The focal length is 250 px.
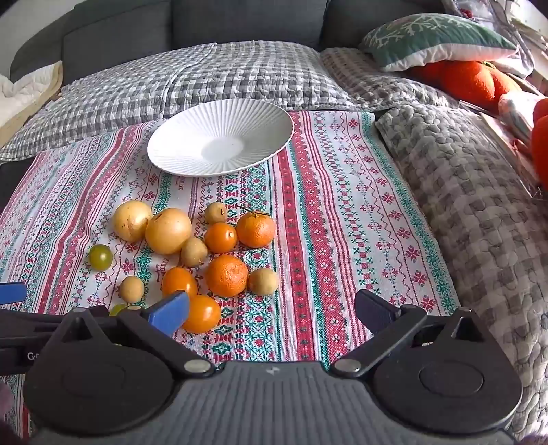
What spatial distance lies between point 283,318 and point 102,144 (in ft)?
1.54

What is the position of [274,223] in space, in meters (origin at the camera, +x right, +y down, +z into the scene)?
(0.003, -0.009, 0.269)

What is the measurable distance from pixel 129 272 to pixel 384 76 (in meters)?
0.58

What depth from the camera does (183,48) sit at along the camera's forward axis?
0.73m

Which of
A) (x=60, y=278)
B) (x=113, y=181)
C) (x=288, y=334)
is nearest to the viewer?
(x=288, y=334)

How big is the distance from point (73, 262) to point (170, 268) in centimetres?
13.5

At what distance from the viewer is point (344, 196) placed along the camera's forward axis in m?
0.29

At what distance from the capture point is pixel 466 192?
0.771 feet

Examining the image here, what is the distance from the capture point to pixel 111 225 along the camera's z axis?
0.877 feet

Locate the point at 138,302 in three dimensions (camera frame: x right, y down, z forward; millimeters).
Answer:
(-127, 66, 214)

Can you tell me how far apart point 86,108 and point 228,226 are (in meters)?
0.51

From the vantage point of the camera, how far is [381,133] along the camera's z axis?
1.217ft

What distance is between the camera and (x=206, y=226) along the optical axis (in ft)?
0.89

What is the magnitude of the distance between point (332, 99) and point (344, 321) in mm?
374

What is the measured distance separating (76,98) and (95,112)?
0.18 m

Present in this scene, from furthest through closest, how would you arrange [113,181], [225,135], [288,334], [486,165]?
[225,135]
[113,181]
[486,165]
[288,334]

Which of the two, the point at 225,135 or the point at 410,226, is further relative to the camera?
the point at 225,135

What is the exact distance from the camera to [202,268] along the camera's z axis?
0.23 m

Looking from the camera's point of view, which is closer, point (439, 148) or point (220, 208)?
point (220, 208)

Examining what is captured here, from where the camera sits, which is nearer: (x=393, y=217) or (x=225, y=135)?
(x=393, y=217)

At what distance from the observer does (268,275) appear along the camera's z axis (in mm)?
209

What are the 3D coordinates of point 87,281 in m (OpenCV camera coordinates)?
(-0.199, 0.053, 0.219)

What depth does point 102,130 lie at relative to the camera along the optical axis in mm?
423
